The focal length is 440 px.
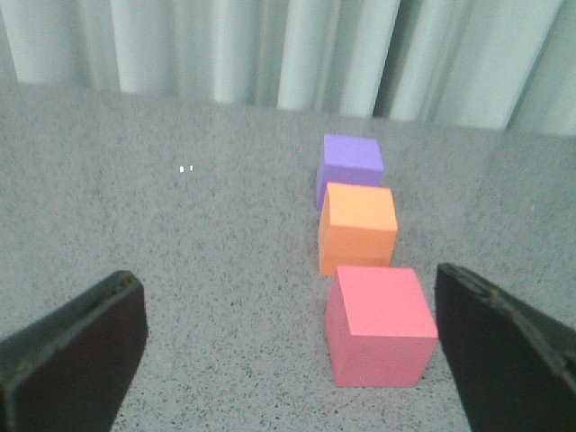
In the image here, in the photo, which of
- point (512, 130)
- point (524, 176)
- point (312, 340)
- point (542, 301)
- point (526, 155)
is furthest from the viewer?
point (512, 130)

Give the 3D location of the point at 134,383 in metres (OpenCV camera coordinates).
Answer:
(-0.105, 0.128, 0.304)

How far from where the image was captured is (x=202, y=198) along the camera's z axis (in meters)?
0.474

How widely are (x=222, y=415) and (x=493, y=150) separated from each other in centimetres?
51.2

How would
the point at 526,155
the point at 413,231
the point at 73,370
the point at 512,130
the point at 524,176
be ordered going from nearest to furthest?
the point at 73,370 → the point at 413,231 → the point at 524,176 → the point at 526,155 → the point at 512,130

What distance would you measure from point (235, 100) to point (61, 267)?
1.224 feet

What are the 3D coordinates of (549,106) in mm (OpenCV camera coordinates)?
(409, -140, 698)

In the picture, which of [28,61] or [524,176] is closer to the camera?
[524,176]

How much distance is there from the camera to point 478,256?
444 millimetres

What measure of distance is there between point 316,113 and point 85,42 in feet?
1.153

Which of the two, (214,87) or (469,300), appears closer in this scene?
(469,300)

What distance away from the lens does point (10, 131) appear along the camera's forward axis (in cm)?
53.9

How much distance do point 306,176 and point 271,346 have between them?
237 millimetres

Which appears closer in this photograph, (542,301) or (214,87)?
(542,301)

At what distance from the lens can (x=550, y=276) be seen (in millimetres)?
431

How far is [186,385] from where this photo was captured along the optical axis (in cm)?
30.7

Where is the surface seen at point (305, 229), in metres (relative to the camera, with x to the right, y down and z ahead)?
(0.017, 0.034, 0.452)

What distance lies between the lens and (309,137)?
23.80 inches

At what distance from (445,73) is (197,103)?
374 mm

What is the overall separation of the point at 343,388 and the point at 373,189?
0.576 feet

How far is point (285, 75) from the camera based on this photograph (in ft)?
2.101

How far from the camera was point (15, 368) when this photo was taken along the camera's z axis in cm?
6.3

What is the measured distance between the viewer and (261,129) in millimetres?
609
